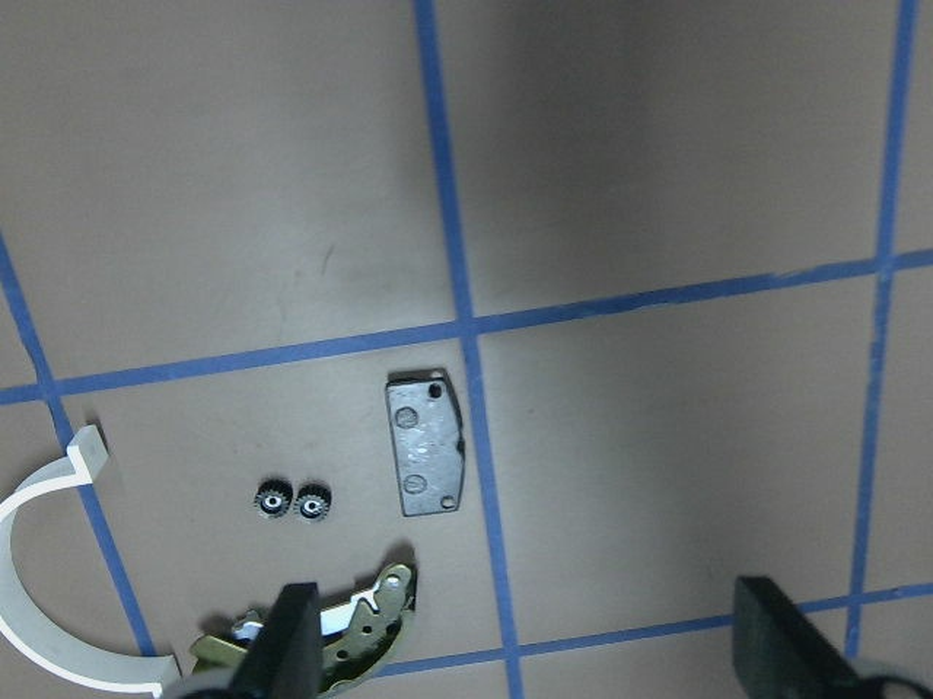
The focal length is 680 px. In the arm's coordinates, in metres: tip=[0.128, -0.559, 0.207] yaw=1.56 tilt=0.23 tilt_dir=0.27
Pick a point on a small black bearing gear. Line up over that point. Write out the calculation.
Small black bearing gear: at (273, 495)
Where the gripper would land: (467, 318)
Offset right in the image ≈ -0.120 m
Offset up in the image ≈ -0.105 m
Image right, in the arm's axes = (cos(yaw), sin(yaw)) = (cos(1.56), sin(1.56)) = (0.011, 1.000)
Image up, in the arm's axes = (-sin(yaw), cos(yaw)) = (-1.000, 0.011)
Move = offset right × image right + offset up × image up = -0.120 × (0.011, 1.000) + (-0.105) × (-1.000, 0.011) = (0.104, -0.121) m
Target = tip + move = (0.128, -0.559) + (0.104, -0.121) = (0.232, -0.680) m
Distance to move = √(0.104² + (-0.121)²) = 0.160 m
Already lined up (within 0.02 m)? 0.160 ≥ 0.02, so no
